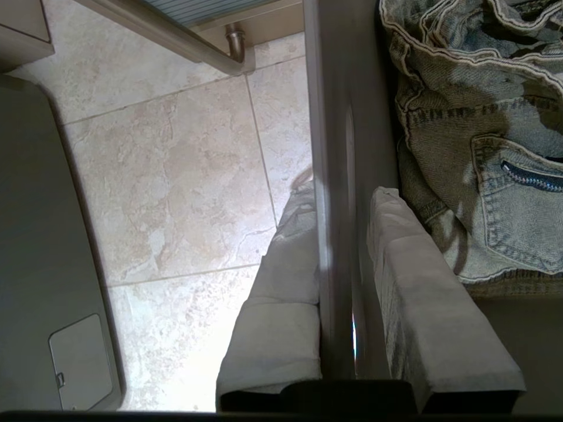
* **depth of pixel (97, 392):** 78.5 cm
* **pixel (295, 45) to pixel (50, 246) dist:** 59.1 cm
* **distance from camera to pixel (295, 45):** 68.2 cm
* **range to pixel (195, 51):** 54.2 cm
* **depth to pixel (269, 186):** 71.3 cm
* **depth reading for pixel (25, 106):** 75.9 cm
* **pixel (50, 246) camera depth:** 74.6 cm
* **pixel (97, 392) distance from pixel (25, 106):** 57.8 cm
